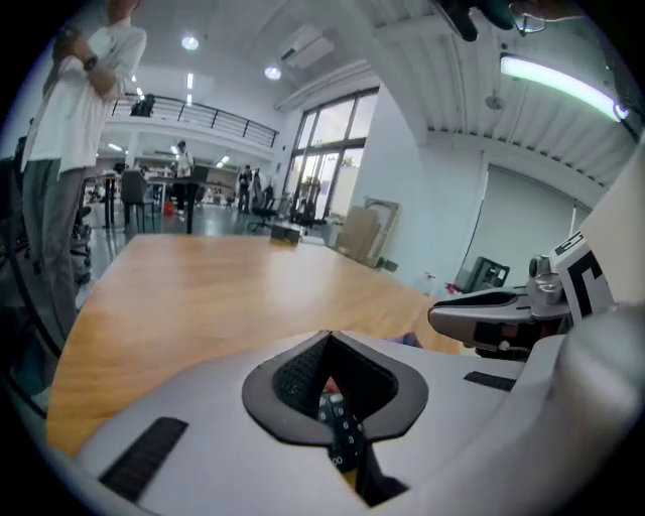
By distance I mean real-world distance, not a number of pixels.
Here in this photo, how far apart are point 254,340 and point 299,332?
8.6cm

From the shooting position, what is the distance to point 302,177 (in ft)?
15.41

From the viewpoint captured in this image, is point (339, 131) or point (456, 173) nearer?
point (456, 173)

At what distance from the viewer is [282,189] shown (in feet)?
17.16

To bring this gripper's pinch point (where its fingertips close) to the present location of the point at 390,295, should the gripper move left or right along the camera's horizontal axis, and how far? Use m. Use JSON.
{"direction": "right", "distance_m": 0.229}

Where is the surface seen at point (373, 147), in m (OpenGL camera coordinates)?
(0.965, 2.280, -2.736)

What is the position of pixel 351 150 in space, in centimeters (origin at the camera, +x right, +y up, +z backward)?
(62.8, 277.6, -352.0)

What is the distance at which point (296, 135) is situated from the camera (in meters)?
4.74

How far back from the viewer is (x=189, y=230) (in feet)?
3.59

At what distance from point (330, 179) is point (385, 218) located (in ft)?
7.21

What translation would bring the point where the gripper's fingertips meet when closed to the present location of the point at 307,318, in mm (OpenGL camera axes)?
(-50, -84, -210)

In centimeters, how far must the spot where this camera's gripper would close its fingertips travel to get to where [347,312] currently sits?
28.8

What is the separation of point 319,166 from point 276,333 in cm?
487.4

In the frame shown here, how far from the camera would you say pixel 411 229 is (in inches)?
95.75

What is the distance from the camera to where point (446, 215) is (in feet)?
6.71

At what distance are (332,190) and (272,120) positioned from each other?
4.27 m

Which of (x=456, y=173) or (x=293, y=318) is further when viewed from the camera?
(x=456, y=173)

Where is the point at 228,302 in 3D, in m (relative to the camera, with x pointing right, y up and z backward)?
(-0.214, -0.101, -0.290)

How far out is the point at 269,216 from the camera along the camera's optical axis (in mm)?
3016

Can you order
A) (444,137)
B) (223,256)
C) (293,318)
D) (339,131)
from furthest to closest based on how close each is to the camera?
(339,131), (444,137), (223,256), (293,318)

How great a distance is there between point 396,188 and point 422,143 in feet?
3.20

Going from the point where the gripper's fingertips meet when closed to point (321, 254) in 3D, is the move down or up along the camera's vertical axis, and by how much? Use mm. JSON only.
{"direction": "up", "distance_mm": 64}

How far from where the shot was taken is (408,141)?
7.404ft

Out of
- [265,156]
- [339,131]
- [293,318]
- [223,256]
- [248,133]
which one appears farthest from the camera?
[265,156]

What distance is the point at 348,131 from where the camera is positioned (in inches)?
135.85

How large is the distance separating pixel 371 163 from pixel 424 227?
167.9 cm

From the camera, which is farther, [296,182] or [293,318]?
[296,182]
